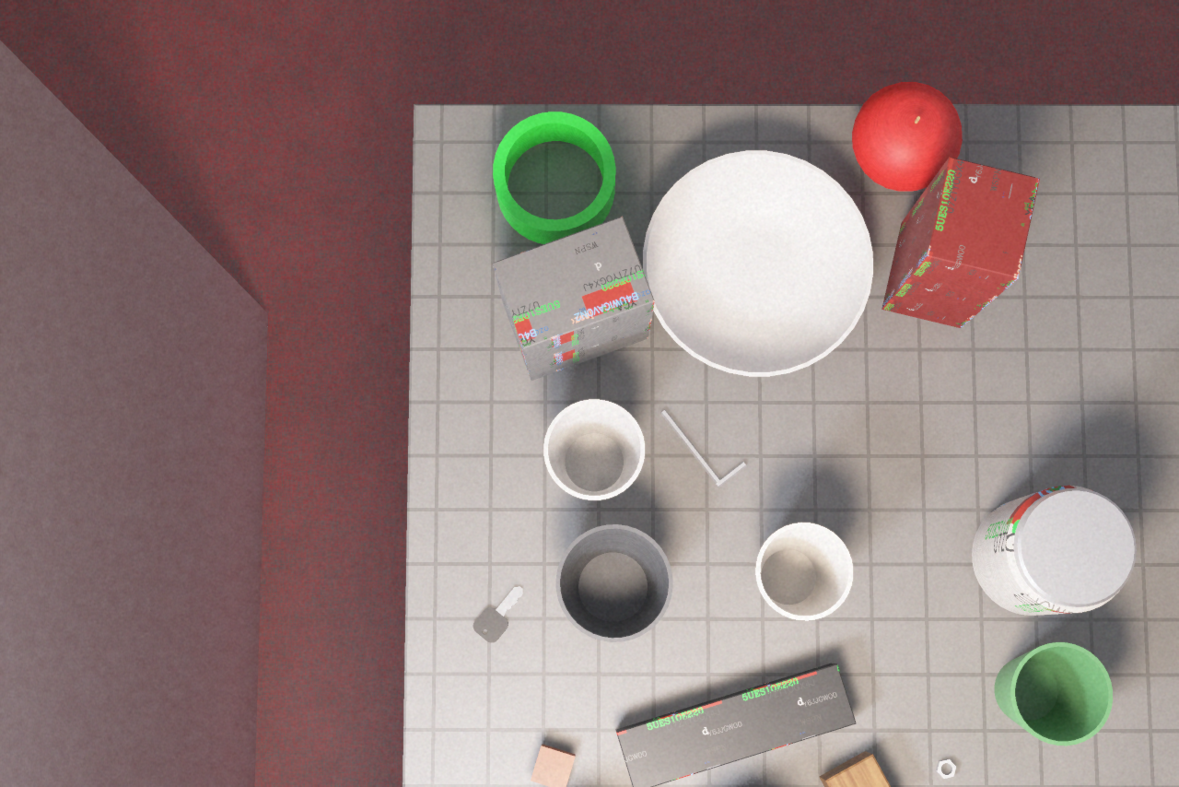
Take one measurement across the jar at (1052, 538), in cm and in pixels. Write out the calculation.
Physical size ≈ 8.8 cm
Opposite edges: (1049, 487), (1058, 613)
Size in pixels = sqrt((1058 - 1049)^2 + (613 - 487)^2) = 126 px
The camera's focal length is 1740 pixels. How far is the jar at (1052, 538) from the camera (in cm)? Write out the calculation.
Depth = focal length * physical size / size in pixels = 1740 * 8.8 / 126 = 121.5 cm
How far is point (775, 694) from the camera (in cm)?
127.8
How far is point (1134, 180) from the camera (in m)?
1.37
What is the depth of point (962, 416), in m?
1.34
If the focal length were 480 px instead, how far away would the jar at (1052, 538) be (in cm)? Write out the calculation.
Depth = focal length * physical size / size in pixels = 480 * 8.8 / 126 = 33.5 cm
